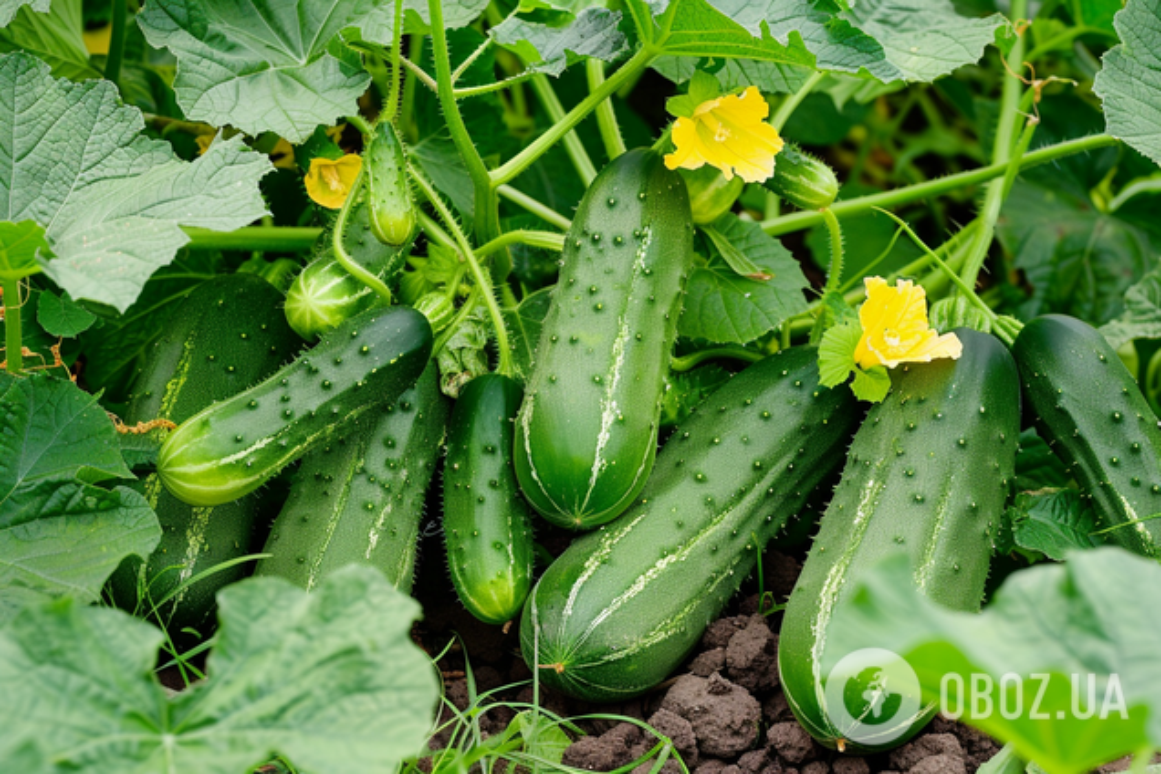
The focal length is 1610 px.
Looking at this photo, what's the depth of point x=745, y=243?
66.7cm
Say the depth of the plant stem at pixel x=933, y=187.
68.1cm
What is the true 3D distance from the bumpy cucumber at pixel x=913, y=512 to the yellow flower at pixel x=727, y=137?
15.4cm
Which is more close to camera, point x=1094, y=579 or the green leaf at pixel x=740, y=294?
Point x=1094, y=579
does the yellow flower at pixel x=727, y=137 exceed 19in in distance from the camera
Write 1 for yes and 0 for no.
1
